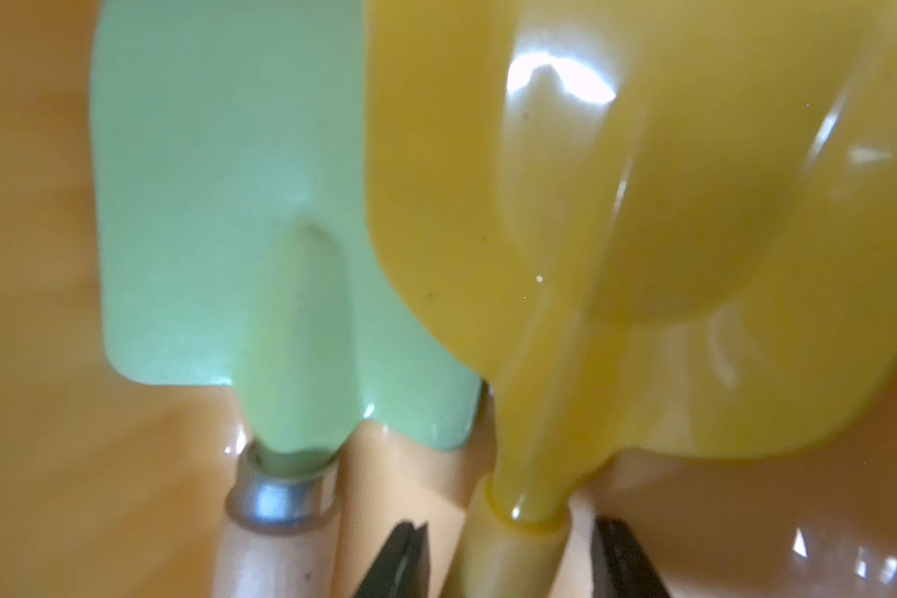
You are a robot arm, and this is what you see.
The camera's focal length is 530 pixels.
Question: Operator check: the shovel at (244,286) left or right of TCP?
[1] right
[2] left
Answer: [2]

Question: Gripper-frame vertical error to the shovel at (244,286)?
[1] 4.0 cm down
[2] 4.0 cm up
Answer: [2]

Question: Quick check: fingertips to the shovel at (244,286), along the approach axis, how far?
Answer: 2.0 cm.

